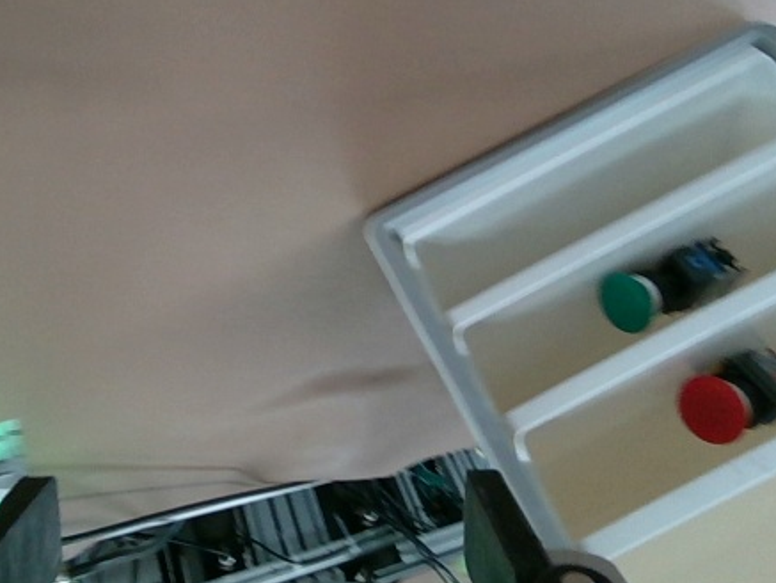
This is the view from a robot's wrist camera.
### To get the red-capped button near column 716, row 407 out of the picture by the longest sideways route, do I slide it left or right?
left

### In a left-to-right scan of the image, is the green-capped button near column 627, row 301 met after or before the midpoint?
after

